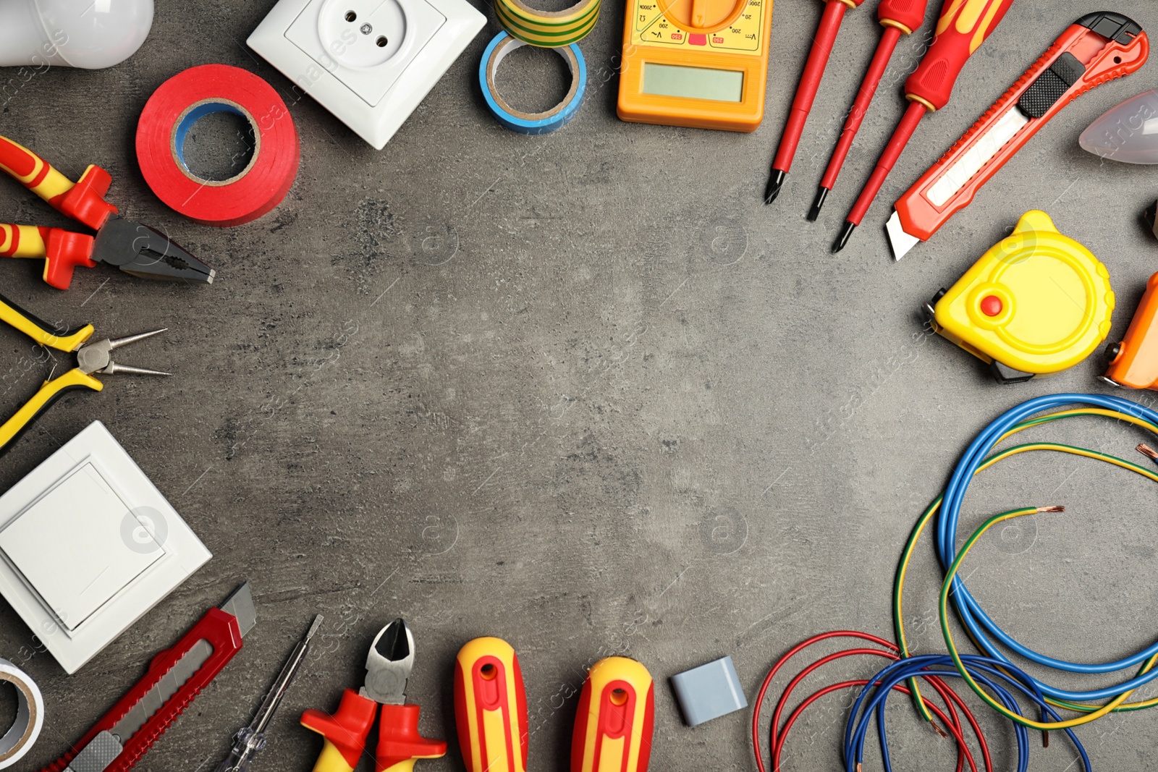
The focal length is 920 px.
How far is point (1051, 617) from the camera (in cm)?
43.9
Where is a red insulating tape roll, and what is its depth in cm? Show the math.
Location: (187, 112)
Endpoints: (155, 92), (281, 200)
Apparent size = √((281 - 155)² + (200 - 92)²) = 166 px
Real size ≈ 7.5 cm
Distance from the camera = focal length · real size / apparent size = 920 · 7.5 / 166 = 41.6 cm
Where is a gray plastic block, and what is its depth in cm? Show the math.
Location: (709, 691)
Endpoints: (680, 702), (739, 681)
Apparent size = √((739 - 680)² + (702 - 681)²) = 63 px
Real size ≈ 2.9 cm
Distance from the camera = focal length · real size / apparent size = 920 · 2.9 / 63 = 42.3 cm
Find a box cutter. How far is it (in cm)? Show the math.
Location: (1019, 121)
Endpoints: (889, 239), (1128, 19)
Apparent size = √((1128 - 889)² + (239 - 19)²) = 325 px
Real size ≈ 15.3 cm
Distance from the camera = focal length · real size / apparent size = 920 · 15.3 / 325 = 43.3 cm
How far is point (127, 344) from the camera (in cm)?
42.9
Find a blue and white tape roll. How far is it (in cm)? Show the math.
Location: (530, 118)
Endpoints: (478, 71), (579, 104)
Apparent size = √((579 - 478)² + (104 - 71)²) = 106 px
Real size ≈ 5.0 cm
Distance from the camera = focal length · real size / apparent size = 920 · 5.0 / 106 = 43.4 cm
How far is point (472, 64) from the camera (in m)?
0.444
